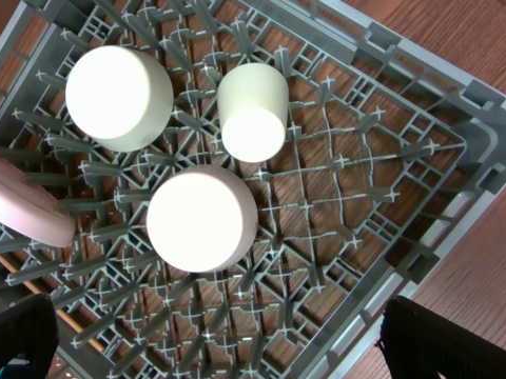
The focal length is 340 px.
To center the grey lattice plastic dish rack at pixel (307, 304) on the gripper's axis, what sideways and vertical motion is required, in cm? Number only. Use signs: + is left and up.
[-10.1, -21.5]
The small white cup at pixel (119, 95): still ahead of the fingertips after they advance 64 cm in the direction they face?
no
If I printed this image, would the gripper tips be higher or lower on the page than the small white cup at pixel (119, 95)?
lower
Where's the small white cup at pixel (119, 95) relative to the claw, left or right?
left
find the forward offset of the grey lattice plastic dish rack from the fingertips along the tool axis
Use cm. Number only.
23.2
